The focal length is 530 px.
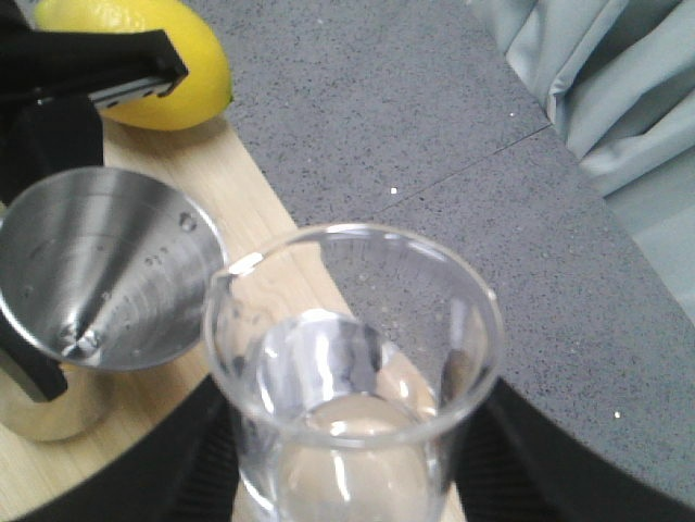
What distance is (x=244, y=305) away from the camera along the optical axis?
108 mm

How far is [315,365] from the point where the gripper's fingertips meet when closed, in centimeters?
2.8

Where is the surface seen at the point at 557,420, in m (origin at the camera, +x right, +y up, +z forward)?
(0.140, -0.115, 0.363)

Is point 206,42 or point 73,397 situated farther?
point 206,42

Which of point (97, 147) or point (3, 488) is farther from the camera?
point (3, 488)

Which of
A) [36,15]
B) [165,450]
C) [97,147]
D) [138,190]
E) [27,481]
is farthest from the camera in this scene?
[36,15]

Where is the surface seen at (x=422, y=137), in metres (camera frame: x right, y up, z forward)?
(0.056, 0.087, 0.415)

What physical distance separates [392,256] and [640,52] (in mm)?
421

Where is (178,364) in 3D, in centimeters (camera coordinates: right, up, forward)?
(-7.7, -5.1, 23.9)

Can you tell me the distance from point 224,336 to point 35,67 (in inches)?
4.22

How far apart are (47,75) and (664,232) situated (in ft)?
1.729

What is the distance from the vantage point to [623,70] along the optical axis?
0.445 metres

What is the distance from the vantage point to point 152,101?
241 mm

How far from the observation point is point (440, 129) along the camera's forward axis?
0.429 meters

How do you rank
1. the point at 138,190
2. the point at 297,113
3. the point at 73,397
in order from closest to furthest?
the point at 138,190 → the point at 73,397 → the point at 297,113

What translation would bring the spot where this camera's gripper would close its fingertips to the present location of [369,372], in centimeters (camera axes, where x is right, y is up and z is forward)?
(0.4, -0.1, 2.5)

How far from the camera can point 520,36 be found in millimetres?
518

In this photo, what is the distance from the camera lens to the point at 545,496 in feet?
0.216

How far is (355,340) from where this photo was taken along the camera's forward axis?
145 millimetres

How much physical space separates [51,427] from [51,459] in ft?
0.088

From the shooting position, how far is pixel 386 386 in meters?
0.140

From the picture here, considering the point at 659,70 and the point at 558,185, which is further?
the point at 558,185

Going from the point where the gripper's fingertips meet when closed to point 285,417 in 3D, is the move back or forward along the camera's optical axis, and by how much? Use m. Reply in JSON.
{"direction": "forward", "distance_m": 0.019}

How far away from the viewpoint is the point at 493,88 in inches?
19.32

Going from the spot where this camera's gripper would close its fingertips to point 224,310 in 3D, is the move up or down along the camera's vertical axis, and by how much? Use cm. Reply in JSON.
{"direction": "up", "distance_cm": 2.1}

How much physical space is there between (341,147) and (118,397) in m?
0.215

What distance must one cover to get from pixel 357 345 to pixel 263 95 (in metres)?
0.250
